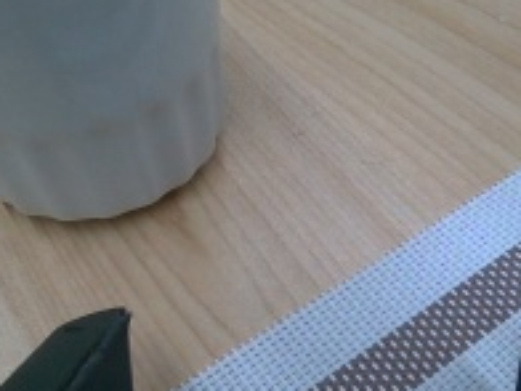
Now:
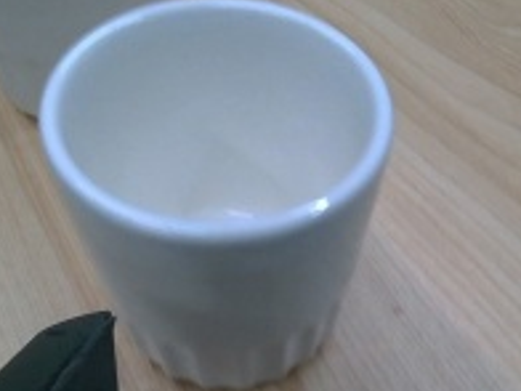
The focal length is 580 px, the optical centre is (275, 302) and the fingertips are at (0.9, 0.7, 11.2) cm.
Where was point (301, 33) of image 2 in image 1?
out of view
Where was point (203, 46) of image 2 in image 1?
out of view
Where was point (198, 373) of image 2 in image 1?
[52, 204]
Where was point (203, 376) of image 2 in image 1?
[59, 207]
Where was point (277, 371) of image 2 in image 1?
[146, 195]
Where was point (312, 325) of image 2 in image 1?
[165, 107]
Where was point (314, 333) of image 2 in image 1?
[178, 135]
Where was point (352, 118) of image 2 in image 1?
out of view
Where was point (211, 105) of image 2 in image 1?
out of view
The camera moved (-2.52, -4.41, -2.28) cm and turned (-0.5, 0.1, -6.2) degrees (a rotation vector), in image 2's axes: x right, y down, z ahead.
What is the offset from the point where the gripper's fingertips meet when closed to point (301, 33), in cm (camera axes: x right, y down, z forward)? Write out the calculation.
In image 1: out of view, so can't triangulate
Depth by eye ≈ 12.0 cm
Right of the camera = (x - centre x) · depth / focal length = (301 - 275) · 12.0 / 580 = 0.5 cm
Down from the camera = (y - centre y) · depth / focal length = (33 - 302) · 12.0 / 580 = -5.6 cm
Offset = (right, down, depth) - fingertips = (0.5, -5.6, 12.0) - (0.9, 0.7, 11.2) = (-0.4, -6.3, 0.8) cm
Between the fingers? no
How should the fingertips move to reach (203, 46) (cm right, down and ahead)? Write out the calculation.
In image 1: out of view, so can't triangulate
Depth by eye ≈ 12.5 cm
Right of the camera = (x - centre x) · depth / focal length = (203 - 275) · 12.5 / 580 = -1.6 cm
Down from the camera = (y - centre y) · depth / focal length = (46 - 302) · 12.5 / 580 = -5.5 cm
Offset = (right, down, depth) - fingertips = (-1.6, -5.5, 12.5) - (0.9, 0.7, 11.2) = (-2.5, -6.2, 1.3) cm
Between the fingers? no
